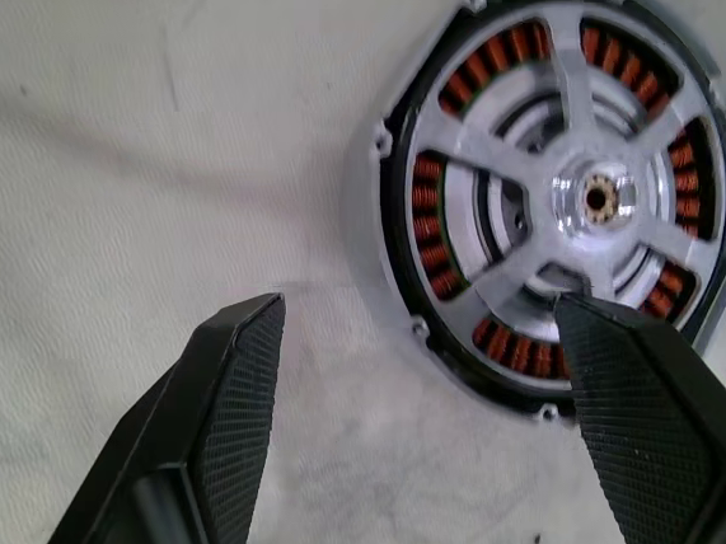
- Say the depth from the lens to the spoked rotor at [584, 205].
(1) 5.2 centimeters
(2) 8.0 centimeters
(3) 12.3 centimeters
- (3) 12.3 centimeters
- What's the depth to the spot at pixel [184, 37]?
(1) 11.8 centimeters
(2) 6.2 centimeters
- (1) 11.8 centimeters
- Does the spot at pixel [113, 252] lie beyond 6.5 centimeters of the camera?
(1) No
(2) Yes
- (2) Yes
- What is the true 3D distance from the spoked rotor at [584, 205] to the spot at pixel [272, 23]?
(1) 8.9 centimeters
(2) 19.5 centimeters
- (1) 8.9 centimeters
